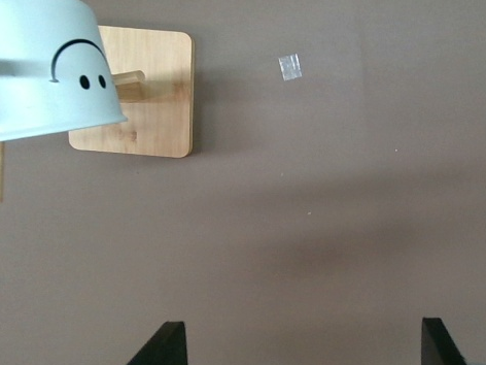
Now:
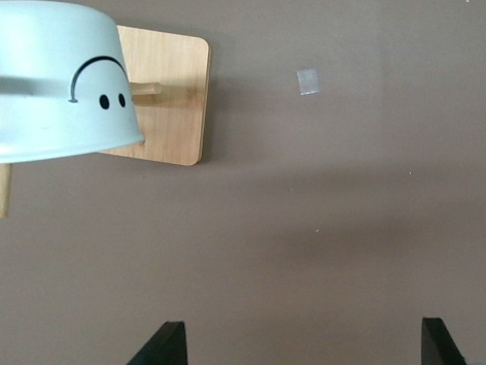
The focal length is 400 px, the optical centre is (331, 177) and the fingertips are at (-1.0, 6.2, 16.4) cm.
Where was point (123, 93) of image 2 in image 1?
[103, 75]
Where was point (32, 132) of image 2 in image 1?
[17, 111]
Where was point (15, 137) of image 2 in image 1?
[3, 117]
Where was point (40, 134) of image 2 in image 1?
[24, 113]
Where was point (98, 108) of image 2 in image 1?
[79, 88]
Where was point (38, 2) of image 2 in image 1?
out of view
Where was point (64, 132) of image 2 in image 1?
[47, 111]
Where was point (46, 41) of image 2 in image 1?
[25, 25]
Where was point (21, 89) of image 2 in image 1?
[3, 70]
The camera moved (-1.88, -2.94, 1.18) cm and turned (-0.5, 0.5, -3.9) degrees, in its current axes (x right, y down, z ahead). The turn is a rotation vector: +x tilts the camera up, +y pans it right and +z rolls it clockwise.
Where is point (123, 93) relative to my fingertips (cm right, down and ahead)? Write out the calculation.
Same point in image 1: (103, 75)
Lens distortion: small
Corrected for the turn = (103, 75) rotated by (0.5, -0.5, 3.9) degrees = (105, 55)
Parallax in y = 55 - 93 = -38 px
Pixels from centre = 55 - 177 = -122 px
Depth = (focal length * move down - pixels from centre * move ahead) / parallax = (400 * (-2.94) - (-122) * 1.18) / (-38) = (-1176 - (-143.96)) / (-38) = -1032.04 / (-38) = 27.2 cm
Right of the camera: about -14.3 cm
Down from the camera: about -5.8 cm
Offset = (right, down, depth) - fingertips = (-14.3, -5.8, 27.2) - (-1.0, 6.2, 16.4) = (-13.3, -12.0, 10.8) cm
Between the fingers? no
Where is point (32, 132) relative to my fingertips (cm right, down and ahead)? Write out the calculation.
Same point in image 1: (17, 111)
Lens distortion: small
Corrected for the turn = (17, 111) rotated by (0.5, -0.5, 3.9) degrees = (16, 85)
Parallax in y = 85 - 132 = -47 px
Pixels from centre = 85 - 177 = -92 px
Depth = (focal length * move down - pixels from centre * move ahead) / parallax = (400 * (-2.94) - (-92) * 1.18) / (-47) = (-1176 - (-108.56)) / (-47) = -1067.44 / (-47) = 22.7 cm
Right of the camera: about -17.2 cm
Down from the camera: about -2.6 cm
Offset = (right, down, depth) - fingertips = (-17.2, -2.6, 22.7) - (-1.0, 6.2, 16.4) = (-16.2, -8.8, 6.3) cm
Between the fingers? no
